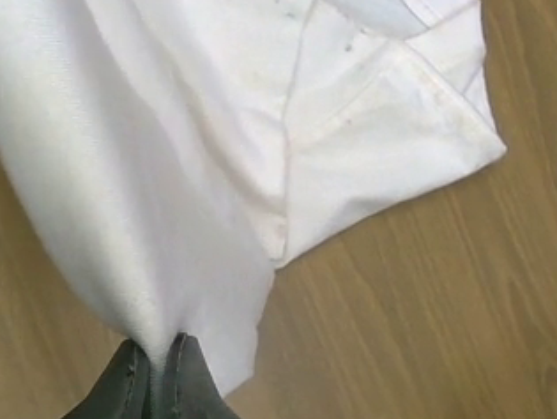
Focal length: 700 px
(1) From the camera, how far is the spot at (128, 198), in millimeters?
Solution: It's roughly 146 millimeters from the lens.
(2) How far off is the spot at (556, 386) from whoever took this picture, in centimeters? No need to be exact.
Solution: Its depth is about 43 centimeters.
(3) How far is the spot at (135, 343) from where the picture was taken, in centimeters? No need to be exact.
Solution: I'd say 13 centimeters.
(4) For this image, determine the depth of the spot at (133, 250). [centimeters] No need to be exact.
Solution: Maybe 14 centimeters.
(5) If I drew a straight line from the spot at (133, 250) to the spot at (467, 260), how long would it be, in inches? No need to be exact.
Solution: Somewhere around 12 inches.
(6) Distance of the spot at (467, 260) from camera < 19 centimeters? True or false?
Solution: False.
